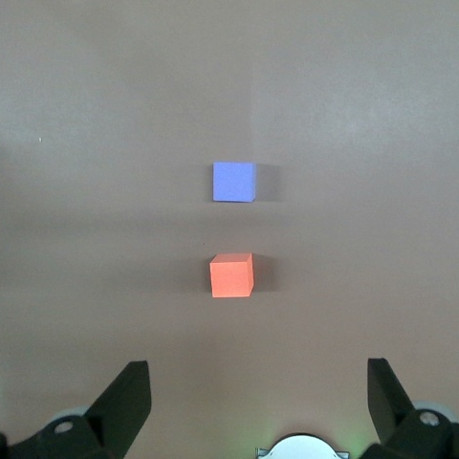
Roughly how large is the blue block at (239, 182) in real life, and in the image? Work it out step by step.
True size ≈ 6.6 cm
Opposite edges: (213, 182), (255, 182)
Apparent size = 255 − 213 = 42 px
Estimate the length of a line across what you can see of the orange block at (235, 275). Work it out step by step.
True size ≈ 7.0 cm
Opposite edges: (210, 275), (252, 275)
Apparent size = 252 − 210 = 42 px
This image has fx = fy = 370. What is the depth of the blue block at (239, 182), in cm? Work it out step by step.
Depth = focal length × true size ÷ apparent size = 370 × 6.6 ÷ 42 = 58.1 cm
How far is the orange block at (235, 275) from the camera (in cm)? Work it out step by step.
Depth = focal length × true size ÷ apparent size = 370 × 7.0 ÷ 42 = 61.7 cm
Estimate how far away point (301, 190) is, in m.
0.637
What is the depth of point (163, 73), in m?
0.611
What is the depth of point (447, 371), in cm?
68.9
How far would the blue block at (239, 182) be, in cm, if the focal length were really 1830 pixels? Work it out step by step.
Depth = focal length × true size ÷ apparent size = 1830 × 6.6 ÷ 42 = 287.6 cm
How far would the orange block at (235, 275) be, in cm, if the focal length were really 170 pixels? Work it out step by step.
Depth = focal length × true size ÷ apparent size = 170 × 7.0 ÷ 42 = 28.3 cm
